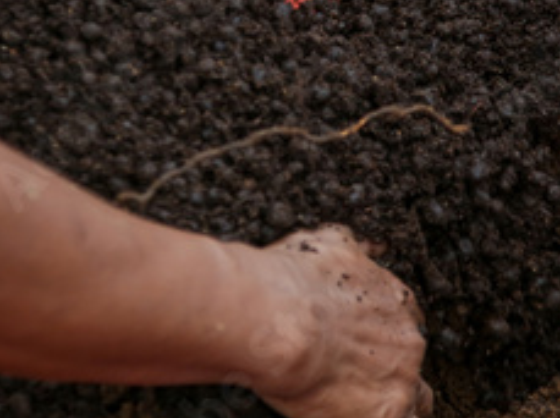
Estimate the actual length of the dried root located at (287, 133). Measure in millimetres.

About 190 mm

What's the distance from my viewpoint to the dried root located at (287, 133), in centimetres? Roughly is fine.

About 86 cm

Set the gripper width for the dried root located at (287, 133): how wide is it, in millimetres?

About 5 mm

